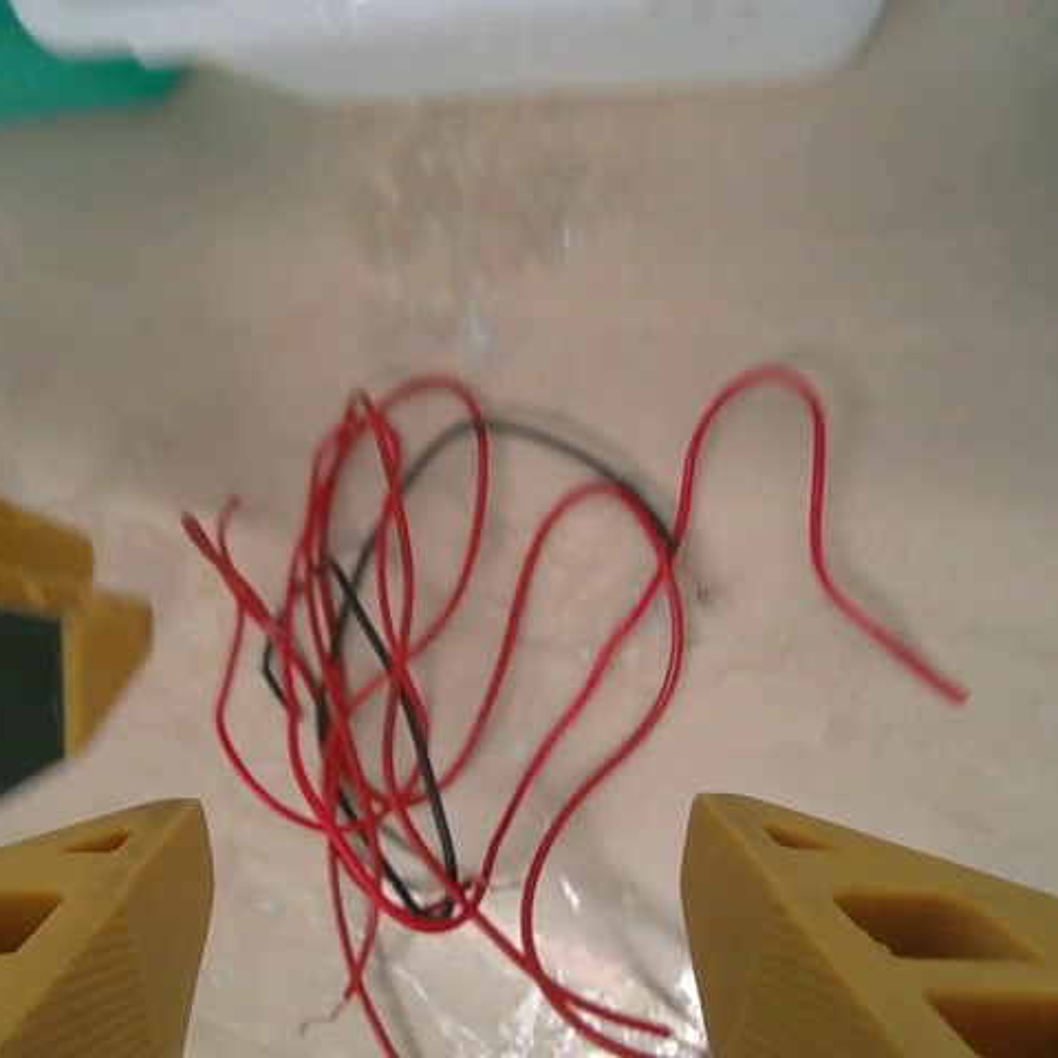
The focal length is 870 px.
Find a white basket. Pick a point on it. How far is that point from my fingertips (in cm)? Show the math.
Where the fingertips would meet: at (446, 836), depth ~ 9.4 cm
White basket: at (393, 65), depth ~ 26.6 cm
Ahead = object depth - fingertip depth = 26.6 - 9.4 = 17.2 cm
Right of the fingertips ~ -1.5 cm
Down from the fingertips ~ -17.5 cm
Total distance = sqrt(ahead**2 + right**2 + down**2) = sqrt(17.2**2 + (-1.5)**2 + (-17.5)**2) = 24.6 cm
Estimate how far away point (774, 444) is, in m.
0.242
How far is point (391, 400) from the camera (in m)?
0.301
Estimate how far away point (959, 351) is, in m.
0.224
